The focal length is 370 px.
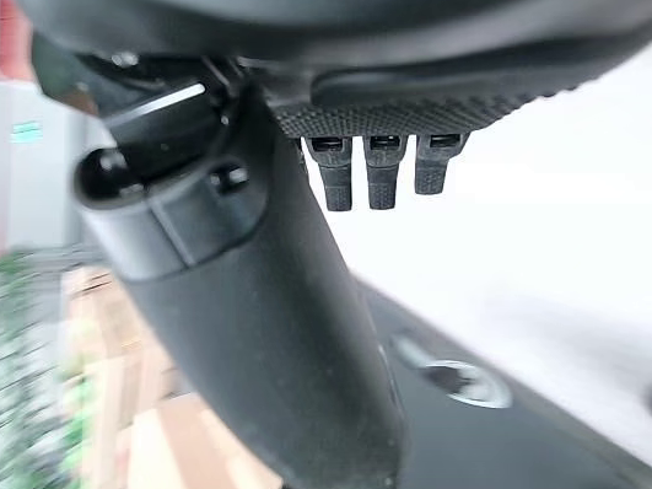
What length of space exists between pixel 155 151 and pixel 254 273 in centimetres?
2.1

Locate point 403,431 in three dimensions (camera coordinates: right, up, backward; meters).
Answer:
(0.016, -0.040, -0.078)

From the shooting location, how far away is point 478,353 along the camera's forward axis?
0.643 m

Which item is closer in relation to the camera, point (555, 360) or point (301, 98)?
point (301, 98)

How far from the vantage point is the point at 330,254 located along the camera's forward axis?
62mm

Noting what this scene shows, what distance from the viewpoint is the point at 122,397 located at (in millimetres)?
731

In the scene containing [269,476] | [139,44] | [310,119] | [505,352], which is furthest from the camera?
[505,352]

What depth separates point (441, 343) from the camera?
69.8cm

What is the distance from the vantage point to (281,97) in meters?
0.061

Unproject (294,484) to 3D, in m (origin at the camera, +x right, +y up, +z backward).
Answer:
(-0.006, -0.043, -0.066)

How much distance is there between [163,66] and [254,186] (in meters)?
0.019

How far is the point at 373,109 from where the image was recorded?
0.075m

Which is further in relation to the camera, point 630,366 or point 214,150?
point 630,366

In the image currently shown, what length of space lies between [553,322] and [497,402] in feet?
0.522

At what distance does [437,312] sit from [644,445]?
338 mm

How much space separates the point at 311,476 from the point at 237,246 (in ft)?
0.143

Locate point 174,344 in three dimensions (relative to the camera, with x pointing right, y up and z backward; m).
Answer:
(-0.022, -0.014, -0.053)

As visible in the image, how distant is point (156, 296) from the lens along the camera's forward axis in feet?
0.165

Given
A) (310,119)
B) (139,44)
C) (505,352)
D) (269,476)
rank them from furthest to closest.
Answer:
(505,352), (269,476), (310,119), (139,44)

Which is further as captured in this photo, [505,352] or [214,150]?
[505,352]

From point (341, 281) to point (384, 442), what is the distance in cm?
3.3

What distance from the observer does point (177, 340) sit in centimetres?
5.3

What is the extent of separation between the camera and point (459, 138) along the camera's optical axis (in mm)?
117
